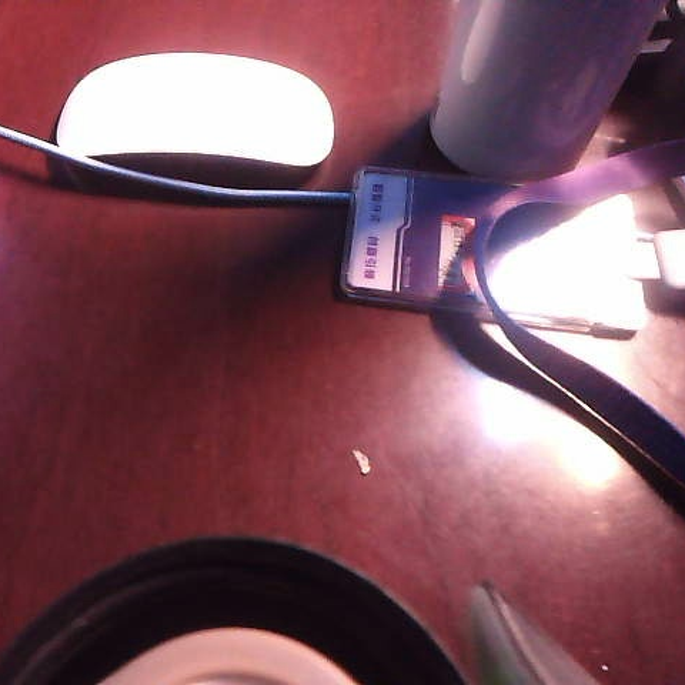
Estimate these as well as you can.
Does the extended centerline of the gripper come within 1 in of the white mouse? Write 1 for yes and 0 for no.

0

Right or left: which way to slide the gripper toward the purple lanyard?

right

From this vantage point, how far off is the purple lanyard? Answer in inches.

7.9 in

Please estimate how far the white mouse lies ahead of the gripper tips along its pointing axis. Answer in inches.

8.6 in

